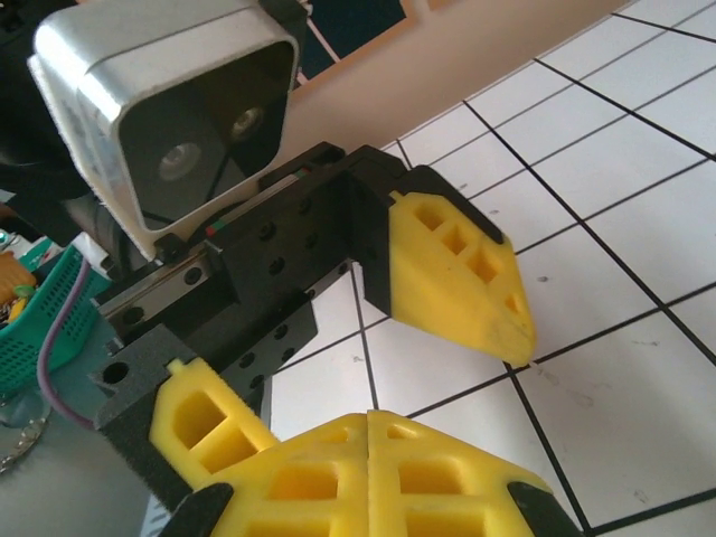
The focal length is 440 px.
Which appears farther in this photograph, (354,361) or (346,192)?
(354,361)

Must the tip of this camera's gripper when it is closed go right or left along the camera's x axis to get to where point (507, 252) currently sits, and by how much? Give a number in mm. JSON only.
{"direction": "right", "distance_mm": 46}

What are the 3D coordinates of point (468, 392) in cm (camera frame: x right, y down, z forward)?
(7.5, 8.1, 30.0)

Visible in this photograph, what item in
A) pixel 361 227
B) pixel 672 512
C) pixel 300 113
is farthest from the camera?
pixel 300 113

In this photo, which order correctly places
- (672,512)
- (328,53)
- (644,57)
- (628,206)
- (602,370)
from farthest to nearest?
1. (328,53)
2. (644,57)
3. (628,206)
4. (602,370)
5. (672,512)

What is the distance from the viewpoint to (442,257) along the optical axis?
0.452 ft

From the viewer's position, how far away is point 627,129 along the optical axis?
391 millimetres

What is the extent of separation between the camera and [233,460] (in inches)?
3.92

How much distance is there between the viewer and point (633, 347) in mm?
263

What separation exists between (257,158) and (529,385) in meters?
0.234

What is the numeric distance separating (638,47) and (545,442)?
0.441 metres

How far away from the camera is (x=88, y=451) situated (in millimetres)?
486

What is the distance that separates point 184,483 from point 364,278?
0.342ft

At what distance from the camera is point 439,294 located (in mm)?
149

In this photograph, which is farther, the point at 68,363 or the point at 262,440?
the point at 68,363

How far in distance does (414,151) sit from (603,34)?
25.8 cm

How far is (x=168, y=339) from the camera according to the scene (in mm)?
111

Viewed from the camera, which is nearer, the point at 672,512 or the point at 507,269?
the point at 507,269

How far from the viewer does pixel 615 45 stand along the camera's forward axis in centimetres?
48.9

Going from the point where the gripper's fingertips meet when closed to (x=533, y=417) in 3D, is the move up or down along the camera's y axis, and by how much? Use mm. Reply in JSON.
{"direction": "down", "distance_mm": 53}

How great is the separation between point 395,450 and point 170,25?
0.283 ft

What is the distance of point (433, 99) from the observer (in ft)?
2.123

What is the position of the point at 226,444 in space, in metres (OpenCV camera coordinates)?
(-0.029, 0.039, 0.099)

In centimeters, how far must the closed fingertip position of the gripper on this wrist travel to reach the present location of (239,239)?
6.8

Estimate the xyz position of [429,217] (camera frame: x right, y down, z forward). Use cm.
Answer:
(2.4, -1.9, 14.9)

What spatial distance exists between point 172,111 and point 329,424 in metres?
0.068

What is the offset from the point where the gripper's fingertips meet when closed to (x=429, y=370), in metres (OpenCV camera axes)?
(0.051, 0.038, 0.235)
